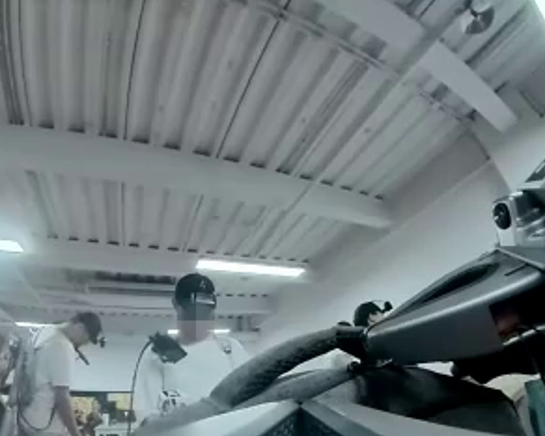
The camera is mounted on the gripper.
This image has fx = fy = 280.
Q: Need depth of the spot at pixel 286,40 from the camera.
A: 170.7 cm
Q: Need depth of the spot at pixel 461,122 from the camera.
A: 237.9 cm
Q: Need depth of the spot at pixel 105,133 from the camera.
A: 213.6 cm
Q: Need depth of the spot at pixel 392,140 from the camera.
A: 262.3 cm
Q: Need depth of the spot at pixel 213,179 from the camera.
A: 239.4 cm
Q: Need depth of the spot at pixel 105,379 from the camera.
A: 441.5 cm
